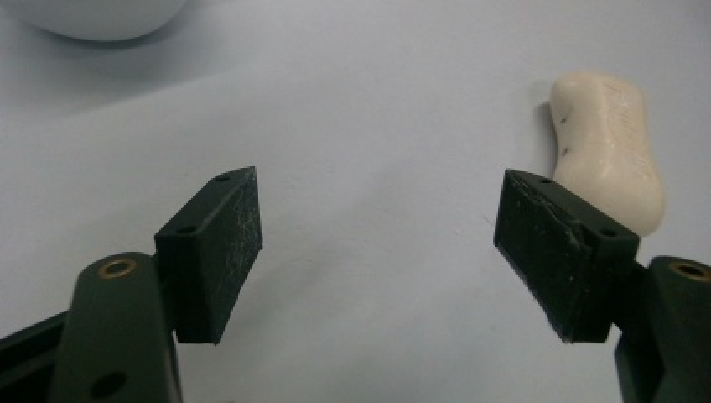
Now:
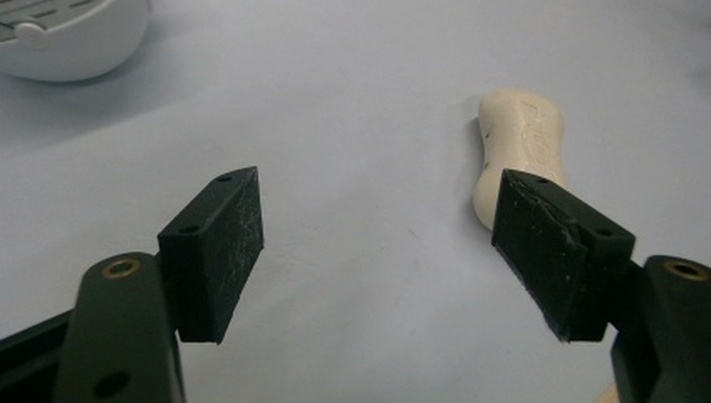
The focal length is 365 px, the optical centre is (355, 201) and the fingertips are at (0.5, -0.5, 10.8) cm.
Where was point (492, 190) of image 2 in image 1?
[577, 176]
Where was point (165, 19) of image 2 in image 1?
out of view
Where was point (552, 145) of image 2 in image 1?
[640, 130]
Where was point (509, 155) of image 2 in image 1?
[593, 140]
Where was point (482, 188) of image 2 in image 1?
[564, 174]
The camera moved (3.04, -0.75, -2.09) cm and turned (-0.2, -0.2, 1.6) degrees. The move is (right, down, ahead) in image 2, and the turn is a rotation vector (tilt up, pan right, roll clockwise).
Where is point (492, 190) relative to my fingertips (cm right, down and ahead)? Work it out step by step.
In image 1: (577, 176)
Lens distortion: small
Corrected for the turn = (577, 176) rotated by (0.2, 0.2, -1.6) degrees = (578, 168)
Parallax in x = 578 - 492 = 86 px
Pixels from centre = 578 - 355 = 223 px
Depth = (focal length · move right - pixels from centre · move ahead) / parallax = (365 · 3.04 - 223 · (-2.09)) / 86 = (1109.6 - (-466.07)) / 86 = 1575.67 / 86 = 18.3 cm
Right of the camera = (x - centre x) · depth / focal length = (492 - 355) · 18.3 / 365 = 6.9 cm
Down from the camera = (y - centre y) · depth / focal length = (190 - 201) · 18.3 / 365 = -0.6 cm
Offset = (right, down, depth) - fingertips = (6.9, -0.6, 18.3) - (0.5, -0.5, 10.8) = (6.4, -0.1, 7.5) cm
Is that point where the fingertips would close? no
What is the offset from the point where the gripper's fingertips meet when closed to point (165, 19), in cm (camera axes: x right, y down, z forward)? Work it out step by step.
In image 1: out of view, so can't triangulate
Depth ≈ 21.5 cm
Right of the camera ≈ -11.3 cm
Down from the camera ≈ -10.9 cm
Offset = (right, down, depth) - fingertips = (-11.3, -10.9, 21.5) - (0.5, -0.5, 10.8) = (-11.8, -10.4, 10.7) cm
Is that point where the fingertips would close? no
